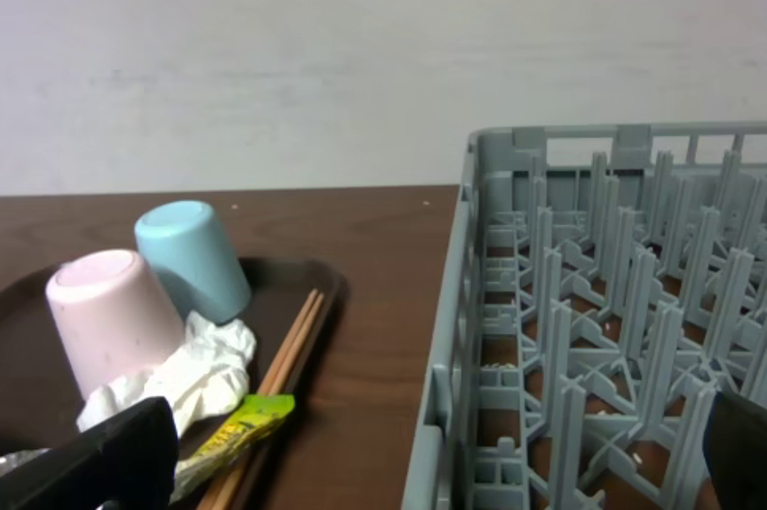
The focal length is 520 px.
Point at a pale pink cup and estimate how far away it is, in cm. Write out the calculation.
Position in the image: (119, 323)
Endpoints: (85, 257), (137, 369)
Size in pixels = sqrt((137 - 85)^2 + (369 - 257)^2) = 123 px
Real size: about 8.0 cm
Depth = focal length * real size / size in pixels = 520 * 8.0 / 123 = 33.8 cm
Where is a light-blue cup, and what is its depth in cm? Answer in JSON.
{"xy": [186, 247], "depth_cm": 37.0}
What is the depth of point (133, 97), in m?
0.59
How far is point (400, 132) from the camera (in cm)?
59.1
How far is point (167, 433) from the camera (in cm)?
8.5
